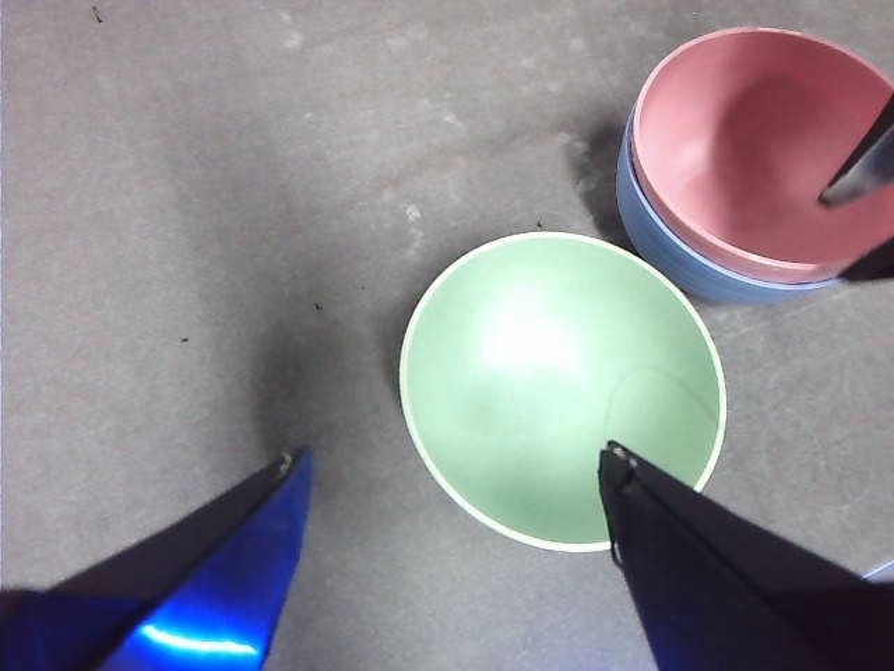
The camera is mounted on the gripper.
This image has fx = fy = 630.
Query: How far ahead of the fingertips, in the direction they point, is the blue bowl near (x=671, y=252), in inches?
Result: about 8.2in
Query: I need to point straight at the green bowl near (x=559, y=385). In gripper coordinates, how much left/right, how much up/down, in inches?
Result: right: 2.3in, down: 3.1in
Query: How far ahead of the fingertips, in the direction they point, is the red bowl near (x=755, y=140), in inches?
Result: about 11.7in
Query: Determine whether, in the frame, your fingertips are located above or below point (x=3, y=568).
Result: above
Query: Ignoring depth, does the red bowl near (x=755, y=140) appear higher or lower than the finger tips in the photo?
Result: higher
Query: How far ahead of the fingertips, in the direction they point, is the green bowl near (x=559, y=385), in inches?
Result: about 8.3in
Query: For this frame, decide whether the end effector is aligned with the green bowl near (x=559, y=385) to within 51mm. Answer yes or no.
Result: no
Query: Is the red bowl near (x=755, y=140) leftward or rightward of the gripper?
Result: right
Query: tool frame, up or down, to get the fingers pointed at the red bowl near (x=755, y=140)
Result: up
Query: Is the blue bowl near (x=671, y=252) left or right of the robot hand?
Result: right
